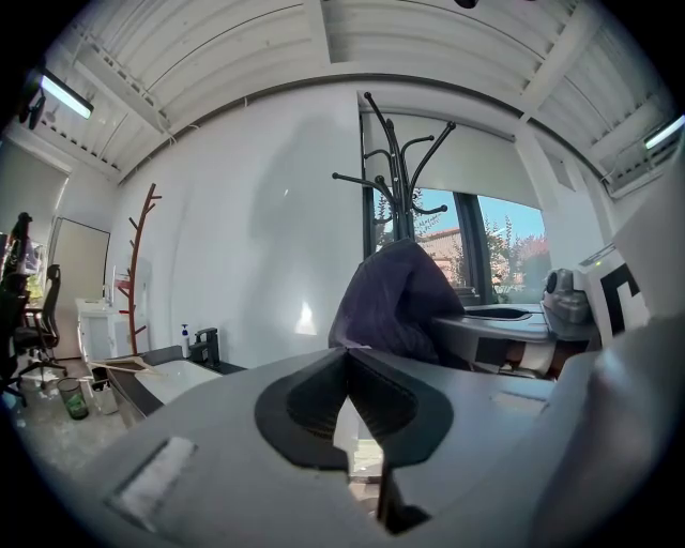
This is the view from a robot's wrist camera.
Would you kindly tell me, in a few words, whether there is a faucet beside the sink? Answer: Yes, there is.
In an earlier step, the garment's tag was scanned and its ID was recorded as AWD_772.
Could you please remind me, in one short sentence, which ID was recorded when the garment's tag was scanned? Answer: The recorded ID was AWD_772.
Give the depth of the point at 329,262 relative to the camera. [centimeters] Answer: 64.8
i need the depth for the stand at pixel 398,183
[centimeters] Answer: 39.3
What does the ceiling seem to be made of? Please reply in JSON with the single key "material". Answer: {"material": "corrugated metal"}
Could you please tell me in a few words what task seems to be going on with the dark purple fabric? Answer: Hanging fabric on a rack
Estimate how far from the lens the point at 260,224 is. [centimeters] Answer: 69.8
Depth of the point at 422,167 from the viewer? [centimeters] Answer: 34.3
